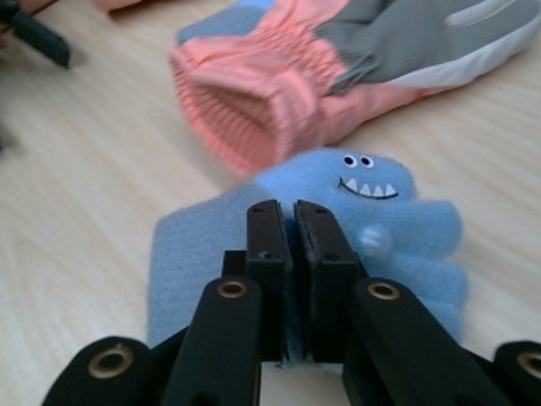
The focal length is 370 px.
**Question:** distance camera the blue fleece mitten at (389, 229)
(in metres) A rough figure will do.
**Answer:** 0.12

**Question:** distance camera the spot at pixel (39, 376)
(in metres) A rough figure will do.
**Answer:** 0.16

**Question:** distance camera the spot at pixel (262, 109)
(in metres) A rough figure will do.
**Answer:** 0.16

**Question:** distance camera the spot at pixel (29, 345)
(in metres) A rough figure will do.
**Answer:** 0.16

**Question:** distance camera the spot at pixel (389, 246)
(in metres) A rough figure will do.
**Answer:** 0.11

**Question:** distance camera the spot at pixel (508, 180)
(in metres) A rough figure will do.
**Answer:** 0.18

